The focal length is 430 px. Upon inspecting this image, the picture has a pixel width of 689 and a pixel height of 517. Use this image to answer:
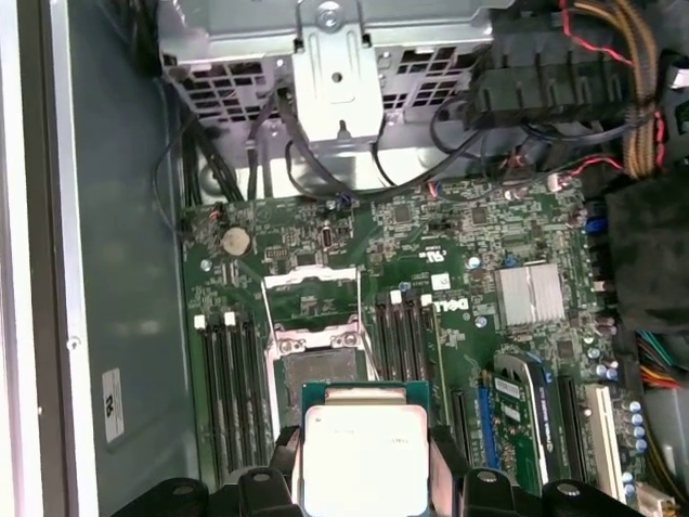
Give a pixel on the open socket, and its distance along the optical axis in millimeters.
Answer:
(317,362), 307 millimeters

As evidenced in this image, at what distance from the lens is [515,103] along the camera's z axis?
0.852 feet

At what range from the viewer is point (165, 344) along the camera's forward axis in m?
0.267

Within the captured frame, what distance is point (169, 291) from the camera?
0.287 meters

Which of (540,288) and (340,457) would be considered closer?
(340,457)

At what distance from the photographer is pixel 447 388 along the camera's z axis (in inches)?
12.33

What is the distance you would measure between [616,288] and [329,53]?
25.0 cm

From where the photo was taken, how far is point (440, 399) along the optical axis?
310mm

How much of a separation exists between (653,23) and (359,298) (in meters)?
0.262

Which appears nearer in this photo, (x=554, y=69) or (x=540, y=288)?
(x=554, y=69)

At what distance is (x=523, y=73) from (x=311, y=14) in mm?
132

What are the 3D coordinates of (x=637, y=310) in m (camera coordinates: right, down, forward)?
(0.196, 0.035, 0.284)

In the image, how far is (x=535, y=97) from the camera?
0.261 meters

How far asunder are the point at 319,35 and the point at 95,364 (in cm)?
20.9

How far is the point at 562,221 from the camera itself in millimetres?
331

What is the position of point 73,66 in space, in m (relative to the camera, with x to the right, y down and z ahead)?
(-0.109, -0.077, 0.171)

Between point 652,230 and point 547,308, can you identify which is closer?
point 652,230

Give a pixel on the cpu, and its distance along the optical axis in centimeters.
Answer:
(364, 463), 14.5 centimeters

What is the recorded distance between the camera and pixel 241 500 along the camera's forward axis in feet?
0.318
